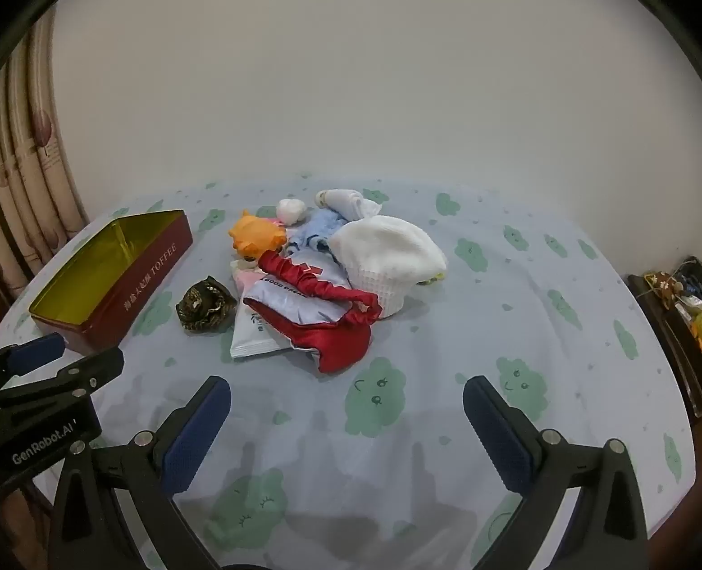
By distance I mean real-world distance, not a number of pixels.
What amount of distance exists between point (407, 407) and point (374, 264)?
0.116 meters

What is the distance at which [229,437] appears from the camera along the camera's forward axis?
16.1 cm

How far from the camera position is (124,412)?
157 mm

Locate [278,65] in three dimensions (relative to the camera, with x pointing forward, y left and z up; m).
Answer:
(0.369, 0.128, 0.394)

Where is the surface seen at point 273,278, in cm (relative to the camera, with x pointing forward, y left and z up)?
(22.3, 6.4, 0.6)

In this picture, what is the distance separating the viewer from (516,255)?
33.8 centimetres

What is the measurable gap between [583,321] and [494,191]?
0.327m

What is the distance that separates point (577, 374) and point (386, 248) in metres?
0.230

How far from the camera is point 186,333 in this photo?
0.229m

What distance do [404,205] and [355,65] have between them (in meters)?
0.270

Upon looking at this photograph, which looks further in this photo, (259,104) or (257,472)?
(259,104)

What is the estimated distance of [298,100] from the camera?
41.4 cm

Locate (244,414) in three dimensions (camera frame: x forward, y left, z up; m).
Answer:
(0.176, 0.078, -0.094)

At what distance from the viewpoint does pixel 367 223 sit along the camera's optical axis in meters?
0.224

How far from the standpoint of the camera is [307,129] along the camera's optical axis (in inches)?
17.80

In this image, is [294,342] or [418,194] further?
[418,194]

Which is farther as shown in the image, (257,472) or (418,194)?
(418,194)

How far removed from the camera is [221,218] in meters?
0.404

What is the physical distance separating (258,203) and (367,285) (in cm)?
30.2

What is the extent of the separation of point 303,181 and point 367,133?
151 millimetres

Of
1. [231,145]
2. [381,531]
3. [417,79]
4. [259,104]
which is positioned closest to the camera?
[381,531]

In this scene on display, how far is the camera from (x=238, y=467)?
5.69 inches

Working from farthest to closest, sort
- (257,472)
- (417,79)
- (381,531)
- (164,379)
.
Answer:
(417,79), (164,379), (257,472), (381,531)
